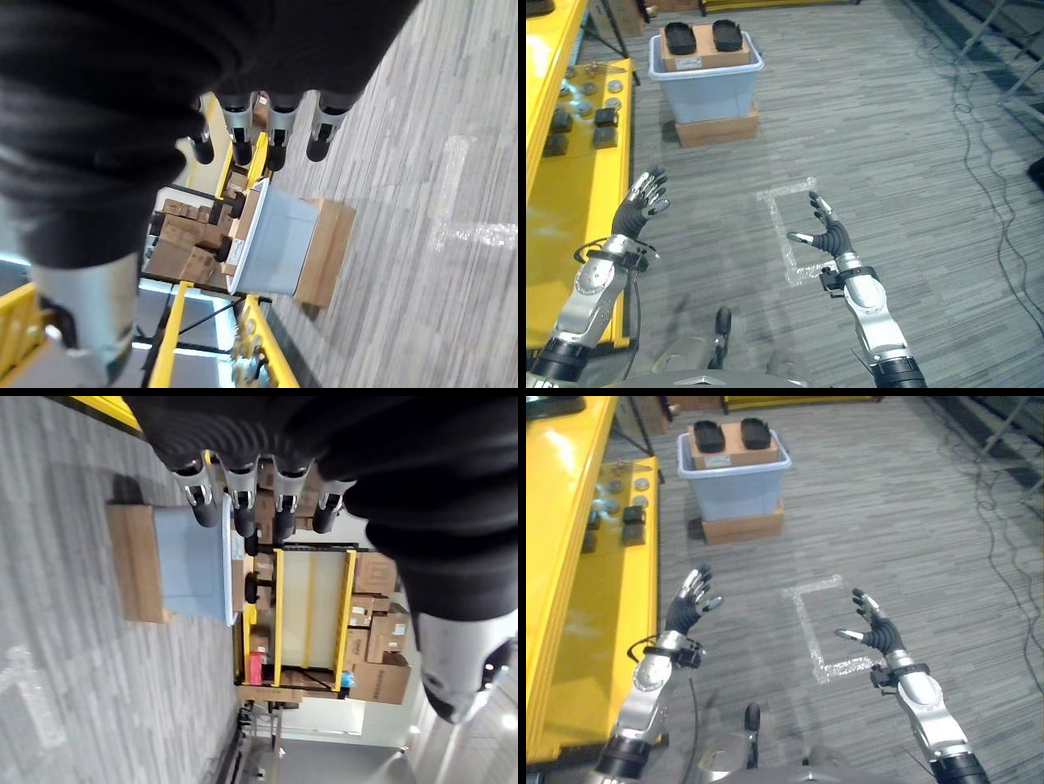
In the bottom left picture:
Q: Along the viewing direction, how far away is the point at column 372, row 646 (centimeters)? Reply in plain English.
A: Relative to the camera, the point at column 372, row 646 sits at a depth of 259.3 centimeters.
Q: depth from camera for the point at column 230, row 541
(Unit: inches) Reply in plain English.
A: Along the camera's viewing axis, the point at column 230, row 541 is 37.9 inches out.
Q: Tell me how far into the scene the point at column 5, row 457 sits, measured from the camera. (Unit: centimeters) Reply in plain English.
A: The point at column 5, row 457 lies at roughly 62.1 centimeters from the camera.
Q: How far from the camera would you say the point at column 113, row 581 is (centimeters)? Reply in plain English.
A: The distance from the camera to the point at column 113, row 581 is 101.2 centimeters.
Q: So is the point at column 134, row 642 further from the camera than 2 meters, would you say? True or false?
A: false
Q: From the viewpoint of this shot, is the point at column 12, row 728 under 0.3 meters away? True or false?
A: false
